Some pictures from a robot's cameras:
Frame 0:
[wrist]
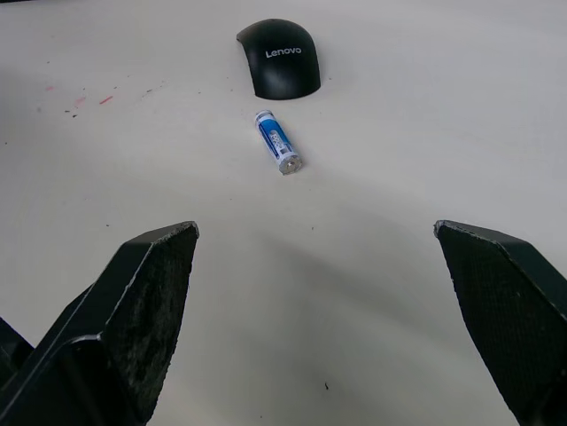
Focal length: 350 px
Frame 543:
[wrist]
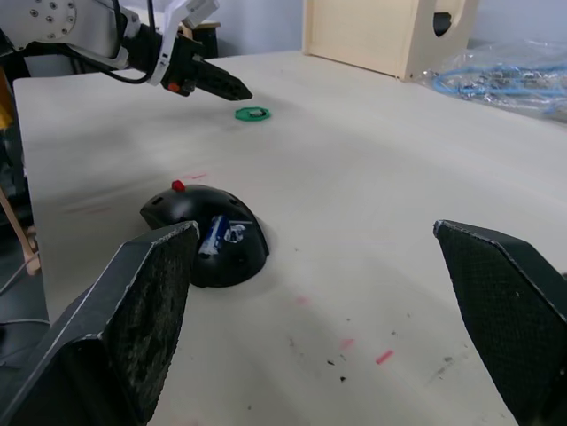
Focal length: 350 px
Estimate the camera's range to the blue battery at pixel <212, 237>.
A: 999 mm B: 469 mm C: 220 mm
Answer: C
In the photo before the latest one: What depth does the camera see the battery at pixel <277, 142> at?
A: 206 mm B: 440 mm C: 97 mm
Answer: A
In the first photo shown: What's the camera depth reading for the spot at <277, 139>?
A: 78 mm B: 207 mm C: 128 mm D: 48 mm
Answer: B
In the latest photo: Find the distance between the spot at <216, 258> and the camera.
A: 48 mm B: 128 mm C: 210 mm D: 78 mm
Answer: C
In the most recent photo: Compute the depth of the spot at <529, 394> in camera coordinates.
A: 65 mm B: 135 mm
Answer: A
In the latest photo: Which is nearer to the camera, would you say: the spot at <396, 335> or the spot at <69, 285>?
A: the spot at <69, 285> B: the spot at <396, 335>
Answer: B
